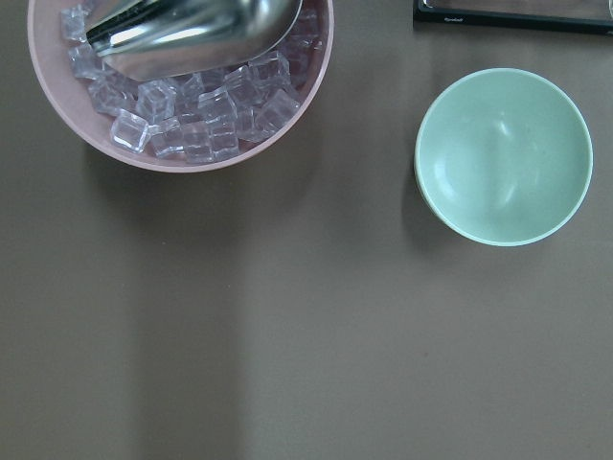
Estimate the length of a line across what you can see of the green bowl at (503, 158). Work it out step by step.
Real size ≈ 13.4 cm
Opposite edges: (503, 68), (503, 245)
Size in pixels = 245 − 68 = 177 px
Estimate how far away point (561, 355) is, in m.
0.384
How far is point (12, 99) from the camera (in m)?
0.376
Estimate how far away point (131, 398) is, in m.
0.371
